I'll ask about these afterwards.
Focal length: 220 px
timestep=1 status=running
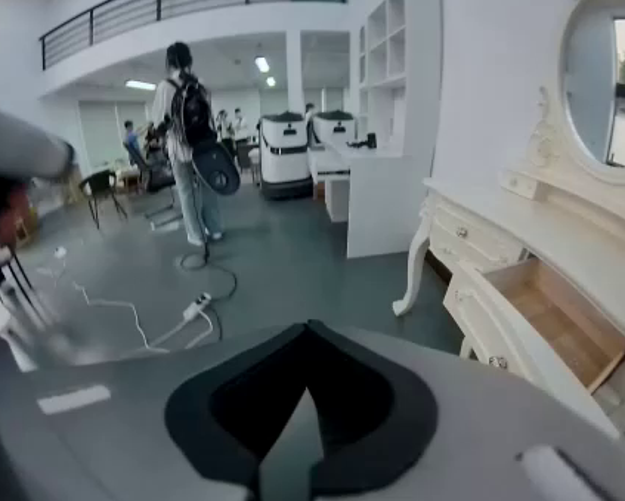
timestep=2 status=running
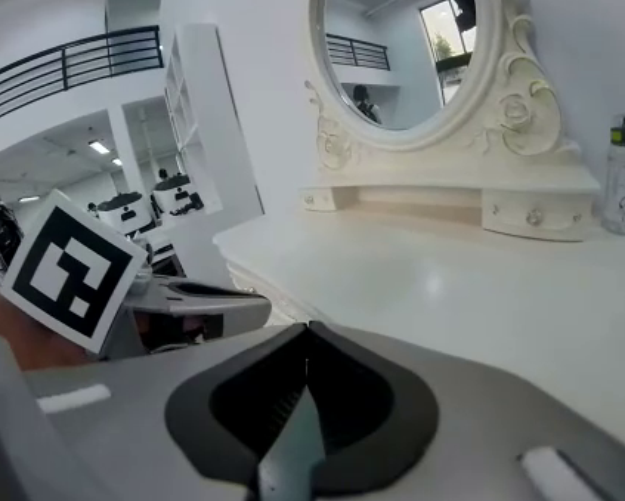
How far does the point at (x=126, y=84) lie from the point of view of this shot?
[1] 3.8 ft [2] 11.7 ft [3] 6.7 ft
[3] 6.7 ft
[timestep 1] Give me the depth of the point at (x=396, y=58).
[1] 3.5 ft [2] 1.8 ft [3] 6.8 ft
[1] 3.5 ft
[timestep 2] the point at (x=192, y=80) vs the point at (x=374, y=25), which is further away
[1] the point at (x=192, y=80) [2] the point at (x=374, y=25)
[1] the point at (x=192, y=80)
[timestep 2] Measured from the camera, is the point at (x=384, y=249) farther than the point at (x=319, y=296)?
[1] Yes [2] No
[1] Yes
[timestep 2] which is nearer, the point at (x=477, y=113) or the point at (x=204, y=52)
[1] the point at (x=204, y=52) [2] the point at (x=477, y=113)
[2] the point at (x=477, y=113)
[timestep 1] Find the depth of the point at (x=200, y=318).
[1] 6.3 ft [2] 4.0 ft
[2] 4.0 ft
